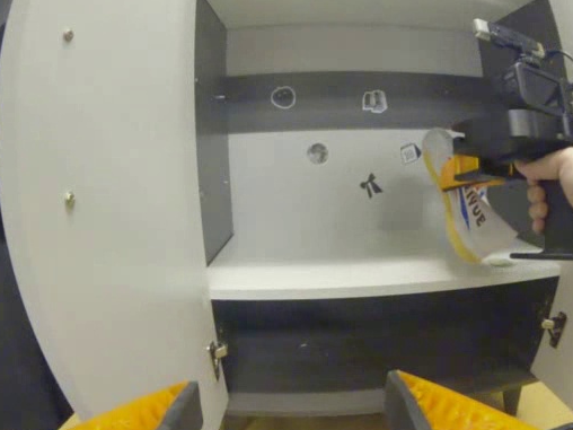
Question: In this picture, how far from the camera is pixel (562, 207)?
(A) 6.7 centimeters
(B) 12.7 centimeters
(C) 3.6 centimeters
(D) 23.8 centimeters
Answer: (D)

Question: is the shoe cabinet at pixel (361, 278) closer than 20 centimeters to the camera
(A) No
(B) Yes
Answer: (A)

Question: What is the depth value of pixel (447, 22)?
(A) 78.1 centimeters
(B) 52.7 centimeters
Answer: (B)

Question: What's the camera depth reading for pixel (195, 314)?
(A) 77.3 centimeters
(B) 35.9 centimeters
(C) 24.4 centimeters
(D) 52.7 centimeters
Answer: (B)

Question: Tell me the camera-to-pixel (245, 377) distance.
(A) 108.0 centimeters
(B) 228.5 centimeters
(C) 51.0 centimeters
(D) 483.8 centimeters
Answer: (C)

